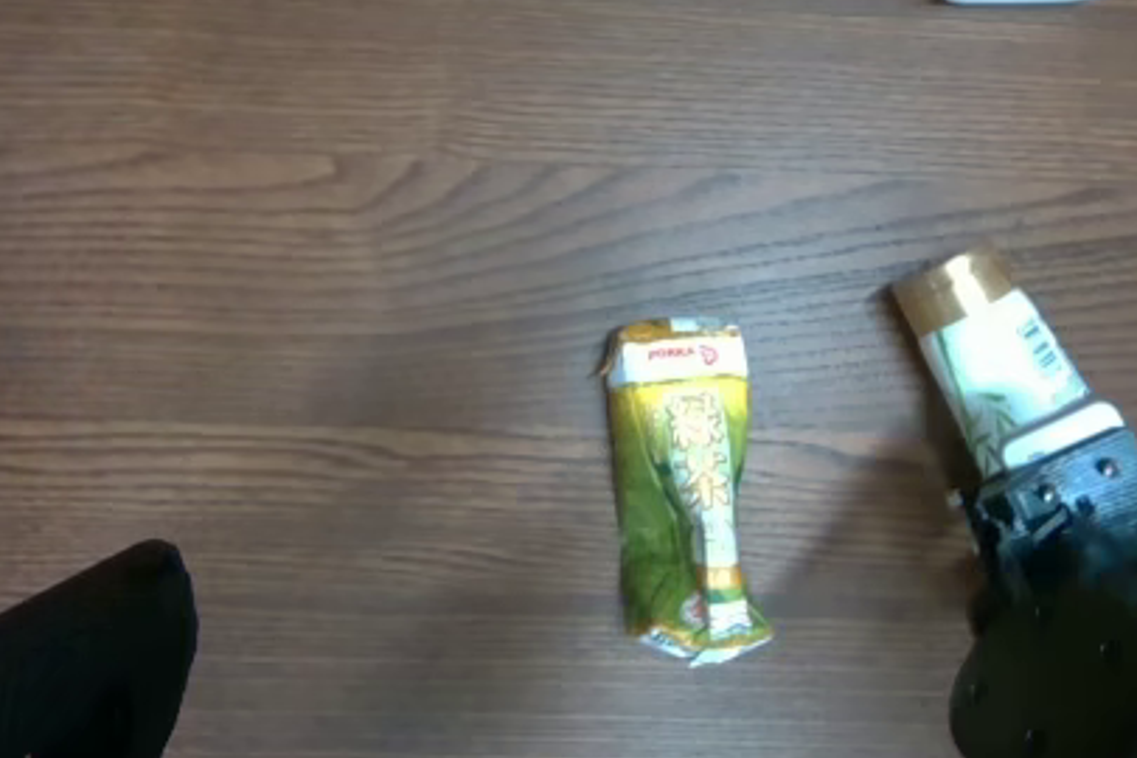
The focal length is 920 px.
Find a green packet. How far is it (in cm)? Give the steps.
Position in the image: (680, 386)
Endpoints: (670, 321), (701, 662)
Size in the image = √((701 − 670)² + (662 − 321)²) = 342 px
Physical size ≈ 13.6 cm
Distance from the camera = focal length × physical size ÷ size in the image = 920 × 13.6 ÷ 342 = 36.6 cm
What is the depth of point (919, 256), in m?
0.430
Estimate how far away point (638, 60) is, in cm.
43.4
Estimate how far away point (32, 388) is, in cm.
39.3
